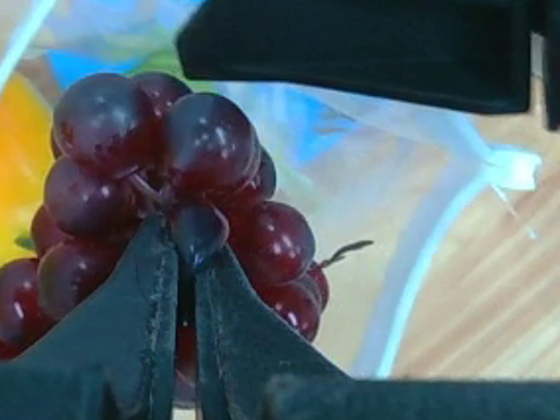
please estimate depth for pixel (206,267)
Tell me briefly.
Roughly 122mm.
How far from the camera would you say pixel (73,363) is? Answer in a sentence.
I'd estimate 82mm.
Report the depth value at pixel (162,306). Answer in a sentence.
It's about 103mm away.
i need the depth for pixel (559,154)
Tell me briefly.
509mm, roughly.
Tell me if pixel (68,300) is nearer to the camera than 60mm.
No.
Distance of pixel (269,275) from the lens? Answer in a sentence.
The depth is 140mm.
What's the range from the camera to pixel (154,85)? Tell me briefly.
Roughly 142mm from the viewpoint.
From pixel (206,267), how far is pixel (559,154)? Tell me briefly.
Around 432mm.
